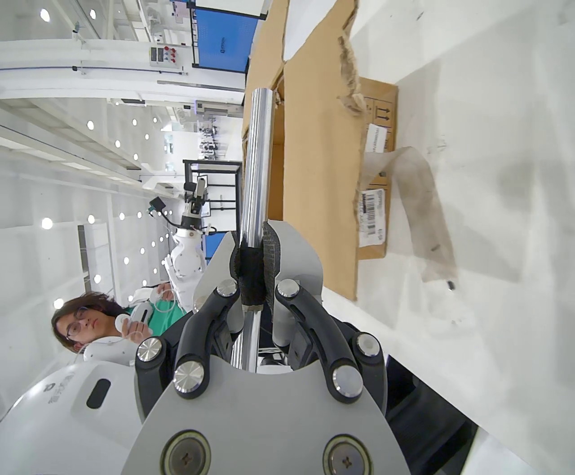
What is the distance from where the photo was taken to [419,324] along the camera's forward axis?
26.9 centimetres

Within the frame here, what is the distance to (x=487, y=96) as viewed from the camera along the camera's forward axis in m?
0.18

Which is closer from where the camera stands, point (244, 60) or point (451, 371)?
point (451, 371)

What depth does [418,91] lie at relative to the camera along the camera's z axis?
25.0 centimetres

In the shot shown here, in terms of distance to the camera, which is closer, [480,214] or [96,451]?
[480,214]

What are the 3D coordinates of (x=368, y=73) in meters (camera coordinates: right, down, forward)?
(0.149, -0.258, 0.330)

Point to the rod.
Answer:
(256, 170)

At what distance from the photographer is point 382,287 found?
13.03 inches

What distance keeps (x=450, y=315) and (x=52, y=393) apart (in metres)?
0.61

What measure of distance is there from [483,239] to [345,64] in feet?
0.67

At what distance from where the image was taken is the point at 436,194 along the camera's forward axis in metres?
0.24

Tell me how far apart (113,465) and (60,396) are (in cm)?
15.6

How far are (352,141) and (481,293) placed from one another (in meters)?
0.20

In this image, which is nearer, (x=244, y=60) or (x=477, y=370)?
(x=477, y=370)

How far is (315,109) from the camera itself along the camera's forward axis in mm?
195

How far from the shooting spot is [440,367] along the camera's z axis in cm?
24.1

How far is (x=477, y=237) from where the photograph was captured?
0.20m

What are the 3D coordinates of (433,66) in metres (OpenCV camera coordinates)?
(0.183, -0.194, 0.228)
